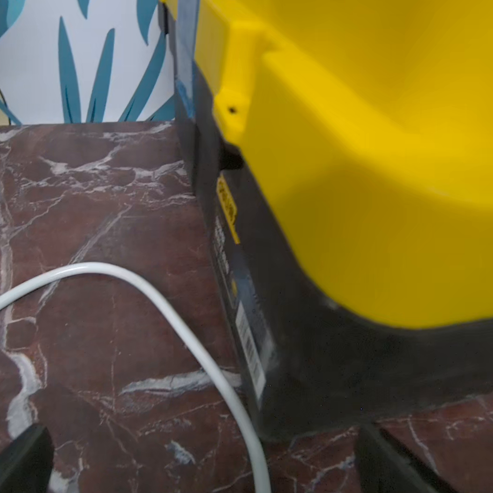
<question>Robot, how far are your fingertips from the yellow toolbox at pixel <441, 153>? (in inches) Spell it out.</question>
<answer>three inches</answer>
